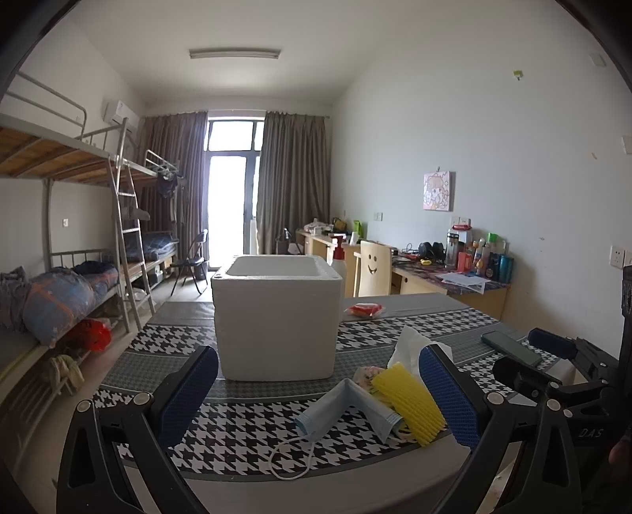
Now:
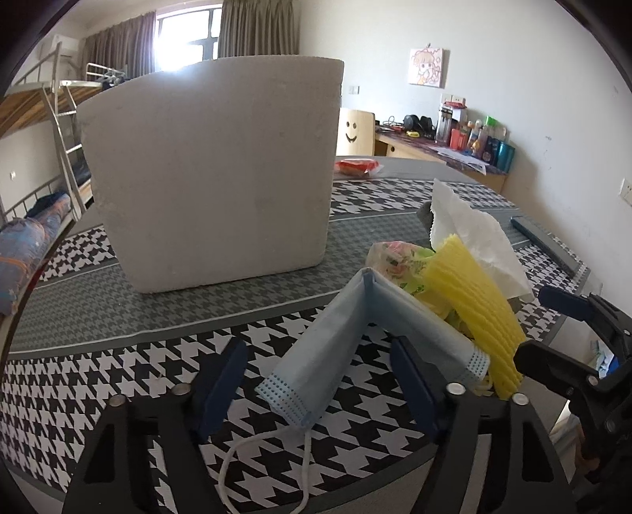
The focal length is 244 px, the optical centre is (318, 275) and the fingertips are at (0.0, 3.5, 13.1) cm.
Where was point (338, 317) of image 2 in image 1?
[331, 396]
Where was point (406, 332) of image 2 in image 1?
[363, 406]
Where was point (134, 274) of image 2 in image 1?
[228, 368]
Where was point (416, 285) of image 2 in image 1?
[375, 388]
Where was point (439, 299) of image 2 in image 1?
[382, 394]
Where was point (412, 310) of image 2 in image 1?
[366, 398]
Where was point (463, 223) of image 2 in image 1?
[415, 353]
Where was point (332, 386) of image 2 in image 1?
[327, 427]
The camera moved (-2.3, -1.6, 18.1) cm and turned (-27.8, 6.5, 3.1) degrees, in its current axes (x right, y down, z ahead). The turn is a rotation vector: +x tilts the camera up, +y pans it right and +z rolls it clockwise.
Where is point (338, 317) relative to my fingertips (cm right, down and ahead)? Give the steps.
Match in image 1: (331, 396)
Lens distortion: too large to triangulate
Estimated depth ≈ 11.4 cm
Right of the camera = (x − centre x) × depth / focal length = (338 − 318) × 11.4 / 244 = 0.9 cm
Down from the camera = (y − centre y) × depth / focal length = (317 − 275) × 11.4 / 244 = 2.0 cm
From the fingertips = (right, down, depth) − fingertips = (0.9, 2.0, 11.4) − (0.0, 3.5, 13.1) = (0.9, -1.5, -1.7) cm
Would closing now pinch that exact spot? no
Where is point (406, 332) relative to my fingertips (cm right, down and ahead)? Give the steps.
Match in image 1: (363, 406)
Lens distortion: noticeable, but triangulation still works here
With the camera's turn undone = (363, 406) rotated by (27.8, -6.5, -3.1) degrees = (334, 274)
Parallax in x = 334 − 406 = -72 px
Pixels from centre = 334 − 318 = 16 px
Depth = (focal length × move right − pixels from centre × move ahead) / parallax = (244 × (-2.3) − 16 × 18.1) / (-72) = (-561.2 − 289.6) / (-72) = -850.8 / (-72) = 11.8 cm
Right of the camera ≈ 4.6 cm
Down from the camera ≈ 2.9 cm
From the fingertips = (right, down, depth) − fingertips = (4.6, 2.9, 11.8) − (0.0, 3.5, 13.1) = (4.6, -0.6, -1.3) cm
Would closing now pinch that exact spot? maybe
